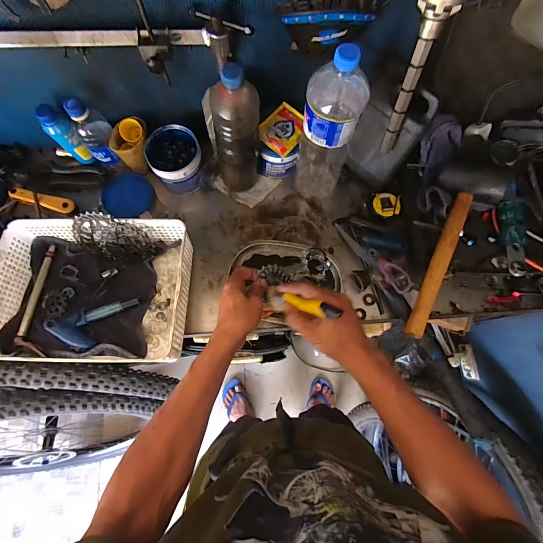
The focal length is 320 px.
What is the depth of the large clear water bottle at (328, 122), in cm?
53.1
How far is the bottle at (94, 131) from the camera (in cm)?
59.4
